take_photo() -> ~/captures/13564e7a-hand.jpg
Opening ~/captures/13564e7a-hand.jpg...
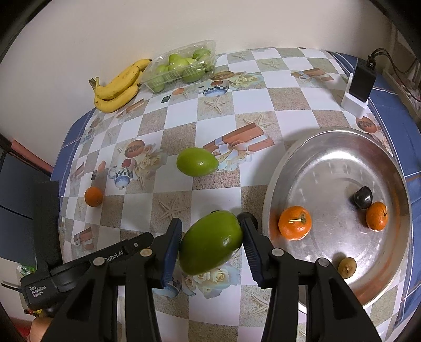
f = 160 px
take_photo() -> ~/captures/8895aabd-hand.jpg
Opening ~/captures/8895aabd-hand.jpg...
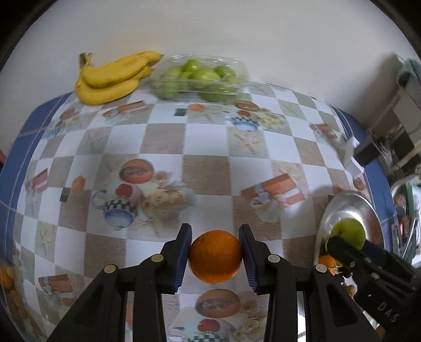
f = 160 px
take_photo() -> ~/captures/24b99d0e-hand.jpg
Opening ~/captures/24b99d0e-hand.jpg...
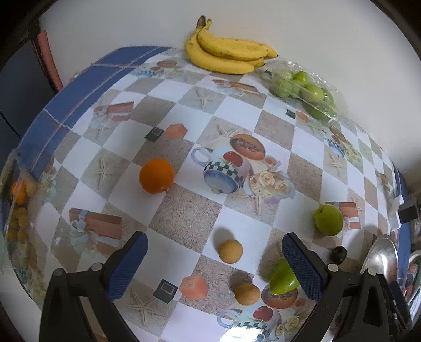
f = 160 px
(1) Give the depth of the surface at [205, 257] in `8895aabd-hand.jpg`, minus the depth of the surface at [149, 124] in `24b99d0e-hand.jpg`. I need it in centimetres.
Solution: -13
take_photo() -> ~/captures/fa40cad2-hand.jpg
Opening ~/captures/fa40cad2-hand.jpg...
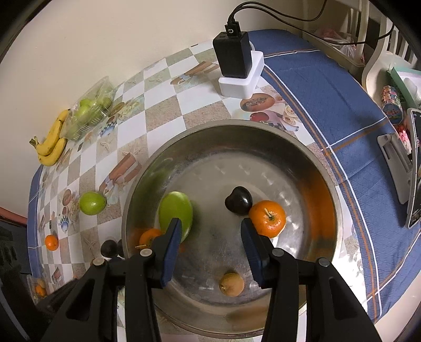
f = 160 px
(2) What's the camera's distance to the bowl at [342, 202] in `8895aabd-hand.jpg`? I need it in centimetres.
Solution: 20
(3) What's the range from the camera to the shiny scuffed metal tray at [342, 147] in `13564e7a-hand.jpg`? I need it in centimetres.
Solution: 16
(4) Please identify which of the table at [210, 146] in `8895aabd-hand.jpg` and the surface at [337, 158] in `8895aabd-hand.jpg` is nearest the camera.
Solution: table at [210, 146] in `8895aabd-hand.jpg`
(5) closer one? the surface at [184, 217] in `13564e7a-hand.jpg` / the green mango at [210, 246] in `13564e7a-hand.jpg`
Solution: green mango at [210, 246] in `13564e7a-hand.jpg`
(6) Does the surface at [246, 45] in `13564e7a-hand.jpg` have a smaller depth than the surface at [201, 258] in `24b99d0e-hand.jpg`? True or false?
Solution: false
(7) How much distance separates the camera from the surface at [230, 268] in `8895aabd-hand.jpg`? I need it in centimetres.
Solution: 9
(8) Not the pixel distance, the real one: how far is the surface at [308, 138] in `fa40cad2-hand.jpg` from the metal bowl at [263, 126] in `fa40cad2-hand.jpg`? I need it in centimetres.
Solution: 7
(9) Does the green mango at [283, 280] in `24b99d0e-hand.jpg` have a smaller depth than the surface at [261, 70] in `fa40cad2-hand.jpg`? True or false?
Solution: true
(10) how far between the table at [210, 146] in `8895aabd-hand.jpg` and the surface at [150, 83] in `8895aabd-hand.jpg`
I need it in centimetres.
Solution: 24
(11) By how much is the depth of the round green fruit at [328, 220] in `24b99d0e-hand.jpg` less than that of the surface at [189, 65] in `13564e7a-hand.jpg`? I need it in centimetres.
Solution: 11
